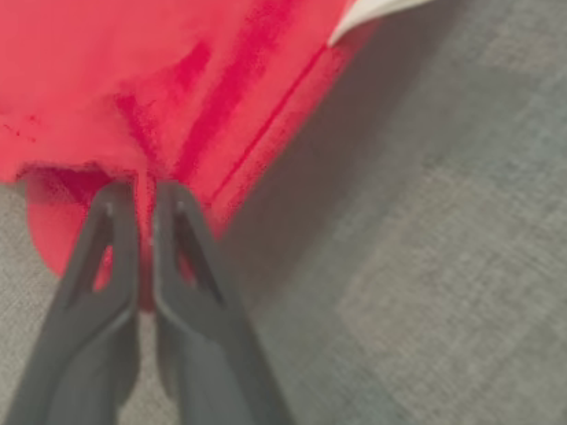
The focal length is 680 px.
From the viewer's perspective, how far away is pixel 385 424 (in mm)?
131

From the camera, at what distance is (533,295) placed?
13.3cm

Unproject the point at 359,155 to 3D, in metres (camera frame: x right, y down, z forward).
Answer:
(0.016, -0.012, 0.152)

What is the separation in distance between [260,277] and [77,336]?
0.075 meters

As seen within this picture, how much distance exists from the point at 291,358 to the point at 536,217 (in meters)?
0.053

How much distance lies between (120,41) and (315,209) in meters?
0.060

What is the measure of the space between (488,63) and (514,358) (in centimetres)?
6.0

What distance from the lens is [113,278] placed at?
84 millimetres

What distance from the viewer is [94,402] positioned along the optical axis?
0.231 ft

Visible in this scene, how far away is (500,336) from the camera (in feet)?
0.432

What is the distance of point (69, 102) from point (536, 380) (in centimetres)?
10.5

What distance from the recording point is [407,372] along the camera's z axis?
0.438ft

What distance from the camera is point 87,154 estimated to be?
0.405 feet

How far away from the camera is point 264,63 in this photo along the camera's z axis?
0.440 ft

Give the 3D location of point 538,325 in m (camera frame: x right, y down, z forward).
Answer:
(0.043, 0.019, 0.131)

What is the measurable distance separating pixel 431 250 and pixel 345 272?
0.055ft

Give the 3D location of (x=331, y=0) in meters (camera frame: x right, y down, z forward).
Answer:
(0.010, -0.043, 0.137)

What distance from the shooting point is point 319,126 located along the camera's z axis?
0.157m
